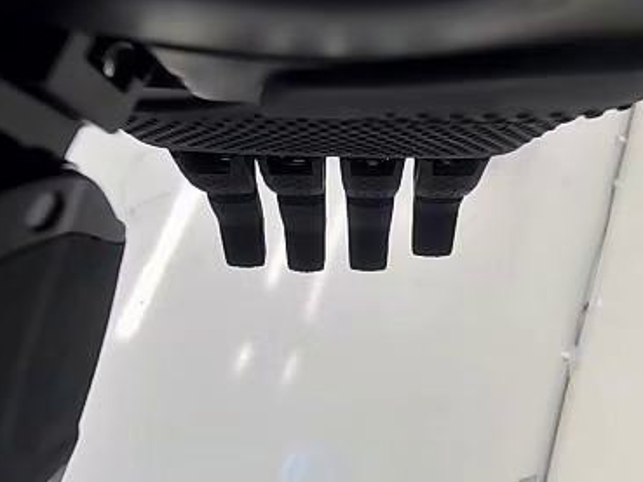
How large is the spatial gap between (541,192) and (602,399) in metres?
0.231

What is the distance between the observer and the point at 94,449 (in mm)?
600

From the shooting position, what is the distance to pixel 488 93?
0.204 ft

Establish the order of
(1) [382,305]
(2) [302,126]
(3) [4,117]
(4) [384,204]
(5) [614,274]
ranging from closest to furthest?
(3) [4,117] < (2) [302,126] < (4) [384,204] < (5) [614,274] < (1) [382,305]

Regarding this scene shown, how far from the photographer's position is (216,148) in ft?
0.311

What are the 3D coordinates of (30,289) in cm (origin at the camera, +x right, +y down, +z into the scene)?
(-3.3, 0.6, 6.2)

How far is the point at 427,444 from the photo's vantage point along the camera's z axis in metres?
0.533

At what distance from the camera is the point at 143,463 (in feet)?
1.916

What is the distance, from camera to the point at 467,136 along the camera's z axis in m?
0.081

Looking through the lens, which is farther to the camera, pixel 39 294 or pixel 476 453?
pixel 476 453

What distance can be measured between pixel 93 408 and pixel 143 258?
7.03 inches

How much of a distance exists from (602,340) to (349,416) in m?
0.271

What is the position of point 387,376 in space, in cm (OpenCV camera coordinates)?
(7.1, 14.6, 56.1)

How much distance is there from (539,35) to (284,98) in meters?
0.030

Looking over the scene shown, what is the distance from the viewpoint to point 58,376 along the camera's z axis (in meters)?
0.071

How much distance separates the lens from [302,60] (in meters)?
0.061

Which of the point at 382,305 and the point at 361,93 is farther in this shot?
the point at 382,305

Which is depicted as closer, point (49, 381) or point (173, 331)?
point (49, 381)

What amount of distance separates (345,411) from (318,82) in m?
0.537

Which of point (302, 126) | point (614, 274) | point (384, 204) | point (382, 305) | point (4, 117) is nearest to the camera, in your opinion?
point (4, 117)

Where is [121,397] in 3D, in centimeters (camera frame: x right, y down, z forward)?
(-22.7, 17.8, 61.1)

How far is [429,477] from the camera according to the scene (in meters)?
0.524

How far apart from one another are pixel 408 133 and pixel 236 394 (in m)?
0.548
